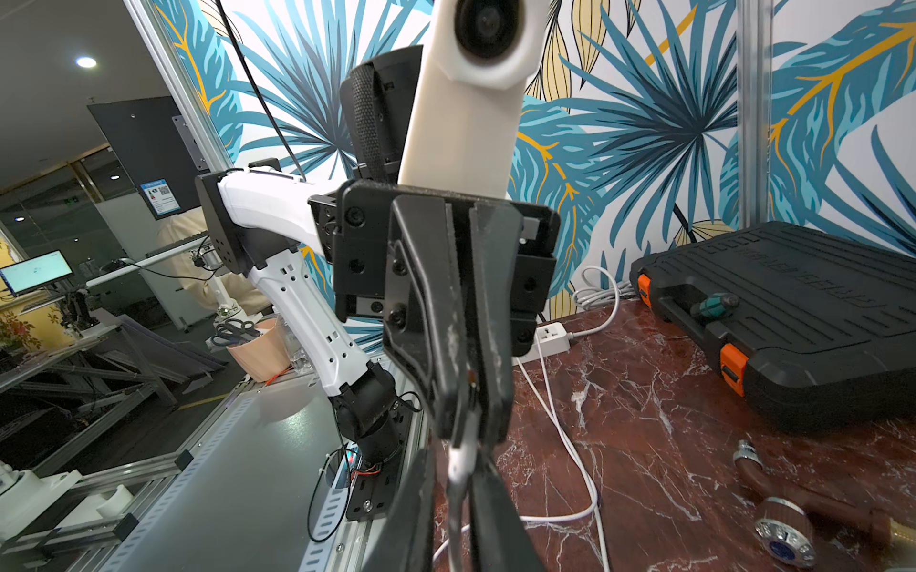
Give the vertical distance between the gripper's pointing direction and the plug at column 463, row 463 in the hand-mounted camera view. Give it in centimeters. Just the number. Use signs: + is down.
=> -2.0
